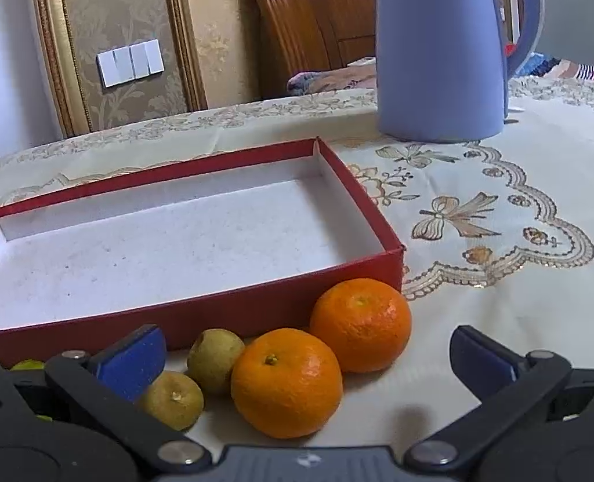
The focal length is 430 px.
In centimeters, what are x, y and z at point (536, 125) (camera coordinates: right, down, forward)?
(28.0, -13.3, 43.7)

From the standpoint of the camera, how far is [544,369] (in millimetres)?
77

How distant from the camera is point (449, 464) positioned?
54 millimetres

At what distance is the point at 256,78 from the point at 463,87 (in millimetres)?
1016

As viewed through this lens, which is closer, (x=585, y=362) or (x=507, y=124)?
(x=585, y=362)

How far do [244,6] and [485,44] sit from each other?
3.385 ft

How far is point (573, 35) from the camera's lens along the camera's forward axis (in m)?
2.579

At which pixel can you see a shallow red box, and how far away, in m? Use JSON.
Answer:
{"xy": [181, 314], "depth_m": 0.192}

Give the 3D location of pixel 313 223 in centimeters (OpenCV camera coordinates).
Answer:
(1.1, -1.2, 29.9)

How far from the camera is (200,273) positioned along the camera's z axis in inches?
10.38

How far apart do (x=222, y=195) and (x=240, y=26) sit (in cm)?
105.4

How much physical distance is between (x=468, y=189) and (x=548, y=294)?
0.438 feet

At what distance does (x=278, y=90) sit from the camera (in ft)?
4.115

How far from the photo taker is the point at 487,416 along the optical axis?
0.065 m

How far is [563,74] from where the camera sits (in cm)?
163.9

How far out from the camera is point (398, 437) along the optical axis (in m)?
0.148

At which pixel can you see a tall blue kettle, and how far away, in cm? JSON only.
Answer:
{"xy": [442, 42], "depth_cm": 38.0}

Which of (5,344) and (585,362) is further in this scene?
(5,344)

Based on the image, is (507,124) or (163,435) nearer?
(163,435)
